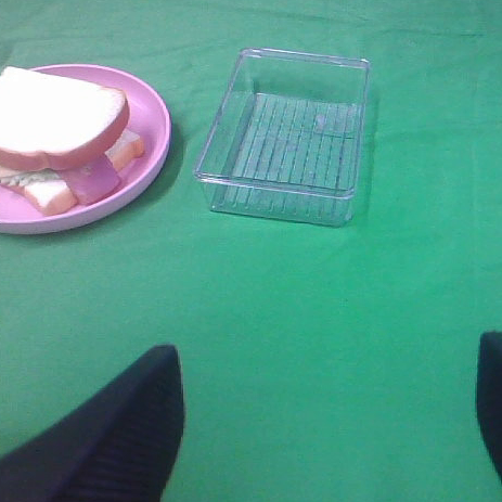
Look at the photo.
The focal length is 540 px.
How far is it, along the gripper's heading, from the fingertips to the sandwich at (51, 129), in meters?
0.350 m
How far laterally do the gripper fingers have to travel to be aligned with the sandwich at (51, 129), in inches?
8.4 in to the left
